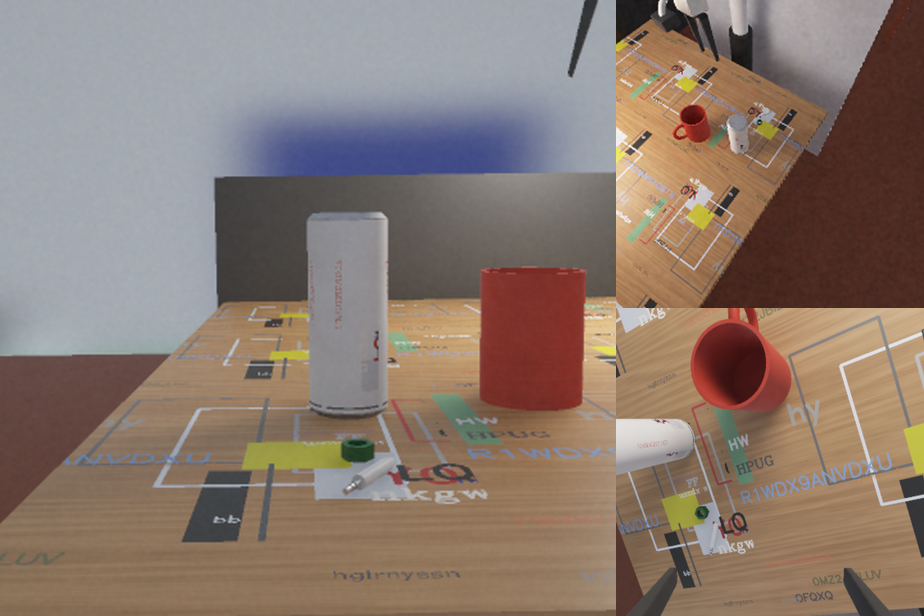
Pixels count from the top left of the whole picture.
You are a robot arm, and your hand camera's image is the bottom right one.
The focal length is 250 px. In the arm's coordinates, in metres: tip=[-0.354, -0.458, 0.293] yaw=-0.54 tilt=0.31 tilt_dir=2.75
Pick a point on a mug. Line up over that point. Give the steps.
Mug: pixel (739, 366)
Going straight down, the gripper lands at: (809, 479)
Error right in the picture: about -0.085 m
Error up in the picture: about 0.131 m
Picture right, in the arm's axes = (cos(yaw), sin(yaw)) = (cos(-0.54), sin(-0.54)) = (0.858, -0.514)
Picture up, in the arm's axes = (-sin(yaw), cos(yaw)) = (0.514, 0.858)
Move = error right * picture right + error up * picture up = -0.085 * (0.858, -0.514) + 0.131 * (0.514, 0.858) = (-0.006, 0.156) m
Goal = tip + move = (-0.354, -0.458) + (-0.006, 0.156) = (-0.360, -0.302) m
Distance to move = sqrt((-0.006)^2 + 0.156^2) = 0.156 m
Lined up already (within 0.02 m)? 0.156 >= 0.02, so no
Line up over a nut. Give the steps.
Nut: pixel (699, 514)
Going straight down, the gripper lands at: (809, 479)
Error right in the picture: about -0.146 m
Error up in the picture: about -0.060 m
Picture right, in the arm's axes = (cos(yaw), sin(yaw)) = (cos(-0.54), sin(-0.54)) = (0.858, -0.514)
Picture up, in the arm's axes = (-sin(yaw), cos(yaw)) = (0.514, 0.858)
Move = error right * picture right + error up * picture up = -0.146 * (0.858, -0.514) + (-0.060) * (0.514, 0.858) = (-0.156, 0.024) m
Goal = tip + move = (-0.354, -0.458) + (-0.156, 0.024) = (-0.510, -0.434) m
Distance to move = sqrt((-0.156)^2 + 0.024^2) = 0.158 m
Lined up already (within 0.02 m)? 0.158 >= 0.02, so no
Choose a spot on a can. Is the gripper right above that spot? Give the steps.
Can: pixel (625, 444)
Going straight down, the gripper lands at: (809, 479)
Error right in the picture: about -0.148 m
Error up in the picture: about 0.047 m
Picture right, in the arm's axes = (cos(yaw), sin(yaw)) = (cos(-0.54), sin(-0.54)) = (0.858, -0.514)
Picture up, in the arm's axes = (-sin(yaw), cos(yaw)) = (0.514, 0.858)
Move = error right * picture right + error up * picture up = -0.148 * (0.858, -0.514) + 0.047 * (0.514, 0.858) = (-0.103, 0.116) m
Goal = tip + move = (-0.354, -0.458) + (-0.103, 0.116) = (-0.457, -0.342) m
Distance to move = sqrt((-0.103)^2 + 0.116^2) = 0.155 m
Lined up (within 0.02 m)? 0.155 >= 0.02, so no
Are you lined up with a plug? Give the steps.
Plug: pixel (714, 537)
Going straight down, the gripper lands at: (809, 479)
Error right in the picture: about -0.123 m
Error up in the picture: about -0.088 m
Picture right, in the arm's axes = (cos(yaw), sin(yaw)) = (cos(-0.54), sin(-0.54)) = (0.858, -0.514)
Picture up, in the arm's axes = (-sin(yaw), cos(yaw)) = (0.514, 0.858)
Move = error right * picture right + error up * picture up = -0.123 * (0.858, -0.514) + (-0.088) * (0.514, 0.858) = (-0.151, -0.012) m
Goal = tip + move = (-0.354, -0.458) + (-0.151, -0.012) = (-0.505, -0.470) m
Distance to move = sqrt((-0.151)^2 + (-0.012)^2) = 0.151 m
Lined up (within 0.02 m)? 0.151 >= 0.02, so no
